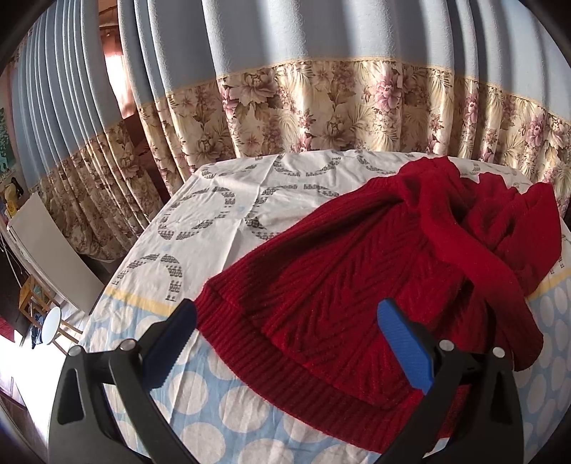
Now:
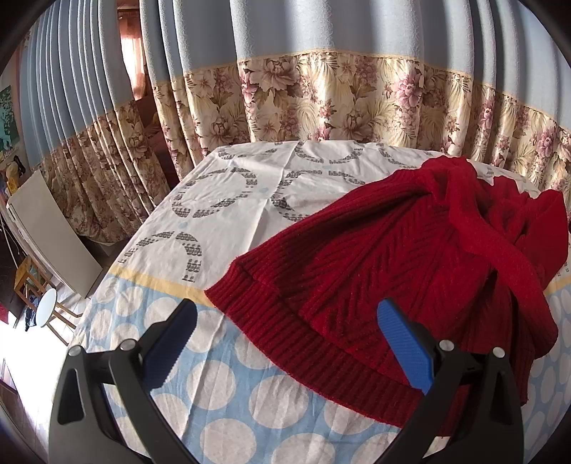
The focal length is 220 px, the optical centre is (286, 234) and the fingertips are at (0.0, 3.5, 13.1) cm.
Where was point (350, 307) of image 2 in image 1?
[310, 324]
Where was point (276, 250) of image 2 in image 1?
[242, 271]
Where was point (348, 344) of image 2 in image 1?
[305, 359]
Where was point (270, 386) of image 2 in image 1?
[236, 395]
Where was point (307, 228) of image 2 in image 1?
[272, 248]
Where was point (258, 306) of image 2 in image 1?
[225, 323]
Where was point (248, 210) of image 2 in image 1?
[224, 231]
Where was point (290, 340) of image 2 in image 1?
[251, 355]
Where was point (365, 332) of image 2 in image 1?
[322, 348]
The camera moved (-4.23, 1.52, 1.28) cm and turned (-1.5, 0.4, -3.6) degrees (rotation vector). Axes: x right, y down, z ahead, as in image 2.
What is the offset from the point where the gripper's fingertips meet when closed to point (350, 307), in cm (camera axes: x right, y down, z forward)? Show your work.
Same point in image 1: (310, 324)
Lens distortion: too large to triangulate
Depth ~ 18.5 cm
Right of the camera ~ 5.8 cm
Down from the camera ~ 6.6 cm
From the fingertips = (right, down, depth) - fingertips = (5.8, 6.6, 18.5) - (0.0, 3.5, 13.1) = (5.8, 3.1, 5.4) cm
If I closed now, would that point be between the fingertips? no
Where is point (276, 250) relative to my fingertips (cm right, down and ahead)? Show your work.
Same point in image 1: (242, 271)
Lens distortion: small
With the camera's turn undone = (242, 271) rotated by (1.5, -0.4, 3.6) degrees = (239, 262)
Shift in x = 239 - 276 = -37 px
Pixels from centre = 239 - 286 = -47 px
Depth = (focal length * move right - pixels from centre * move ahead) / shift = (220 * (-4.23) - (-47) * 1.28) / (-37) = (-930.6 - (-60.16)) / (-37) = -870.44 / (-37) = 23.5 cm
Right of the camera = (x - centre x) * depth / focal length = (276 - 286) * 23.5 / 220 = -1.1 cm
Down from the camera = (y - centre y) * depth / focal length = (250 - 234) * 23.5 / 220 = 1.7 cm
From the fingertips = (right, down, depth) - fingertips = (-1.1, 1.7, 23.5) - (0.0, 3.5, 13.1) = (-1.1, -1.8, 10.4) cm
If I closed now, would that point be between the fingertips? no
